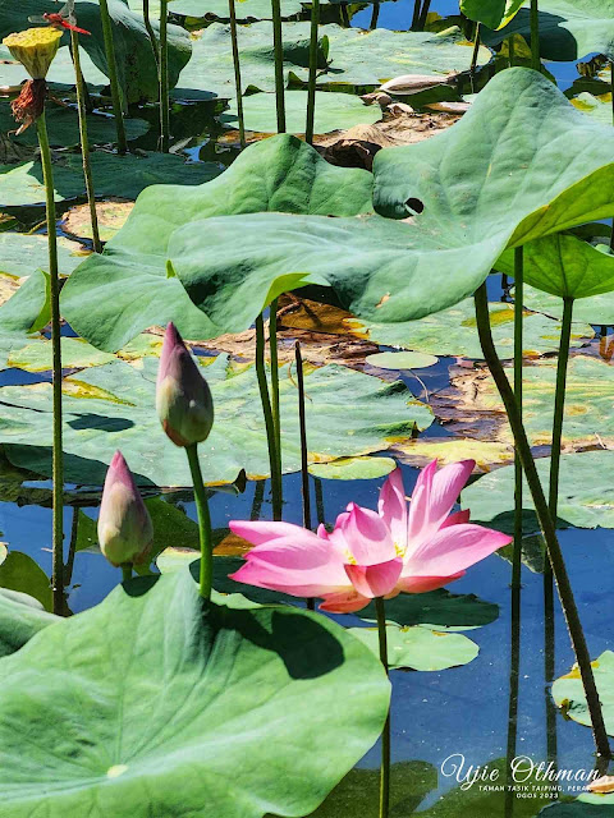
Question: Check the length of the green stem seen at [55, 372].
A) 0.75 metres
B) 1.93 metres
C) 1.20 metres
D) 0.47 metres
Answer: D

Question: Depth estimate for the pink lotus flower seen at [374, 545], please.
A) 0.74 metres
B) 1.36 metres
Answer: B

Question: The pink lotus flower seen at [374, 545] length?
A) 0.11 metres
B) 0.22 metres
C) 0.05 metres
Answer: B

